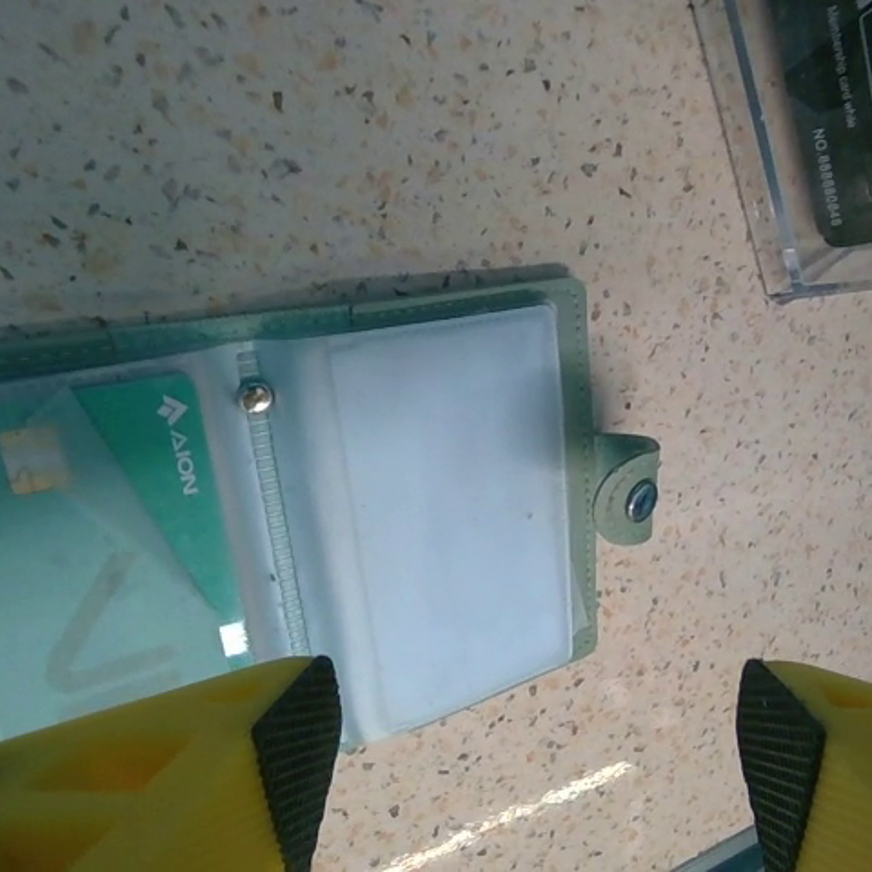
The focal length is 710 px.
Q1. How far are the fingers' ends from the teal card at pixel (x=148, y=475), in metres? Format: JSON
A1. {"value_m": 0.080}

